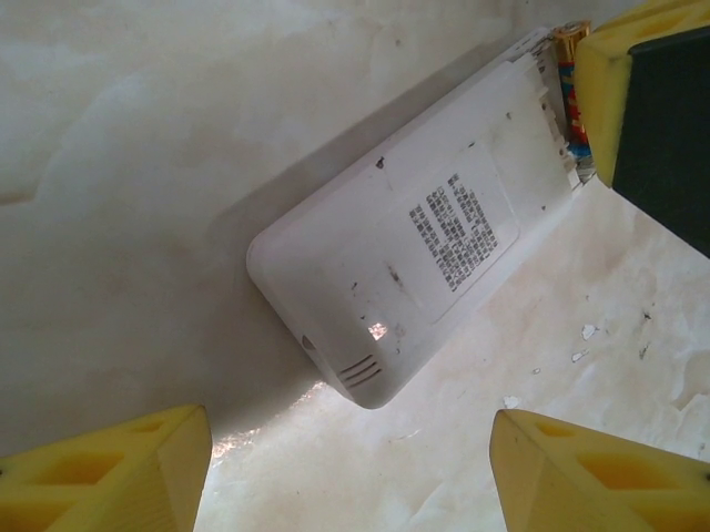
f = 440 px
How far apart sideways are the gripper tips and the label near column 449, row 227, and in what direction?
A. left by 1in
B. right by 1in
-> B
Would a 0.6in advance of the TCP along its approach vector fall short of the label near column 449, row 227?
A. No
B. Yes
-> B
